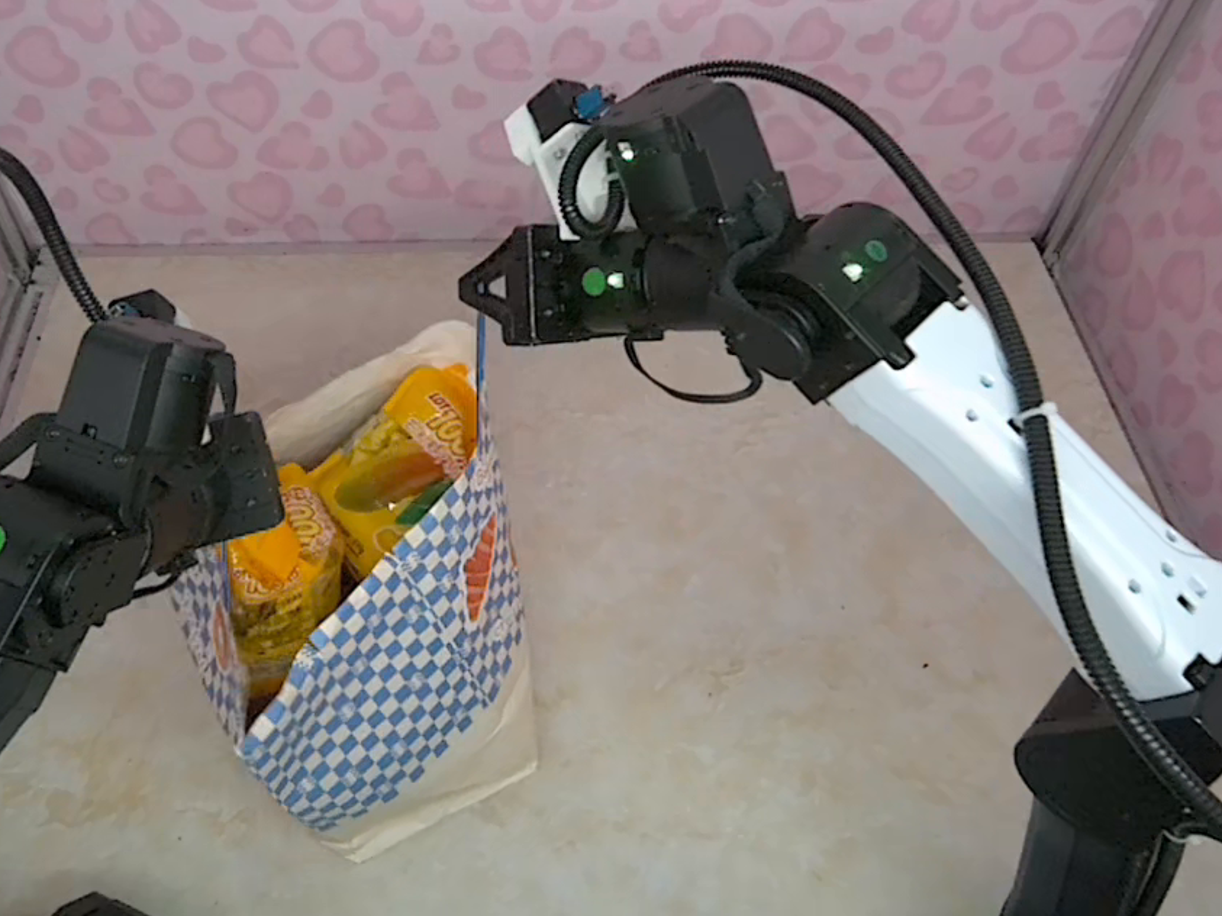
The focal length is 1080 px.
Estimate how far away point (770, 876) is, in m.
0.818
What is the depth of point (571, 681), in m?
0.916
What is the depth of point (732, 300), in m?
0.495
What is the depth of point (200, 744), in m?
0.877
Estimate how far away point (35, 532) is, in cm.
43.1
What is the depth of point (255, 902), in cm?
80.6
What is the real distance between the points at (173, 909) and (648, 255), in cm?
61.6
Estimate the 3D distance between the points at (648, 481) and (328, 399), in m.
0.381
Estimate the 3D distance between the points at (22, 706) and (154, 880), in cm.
46.0
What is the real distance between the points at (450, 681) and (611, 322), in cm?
30.5
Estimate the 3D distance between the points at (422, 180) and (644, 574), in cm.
49.1
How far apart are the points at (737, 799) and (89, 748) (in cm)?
51.8
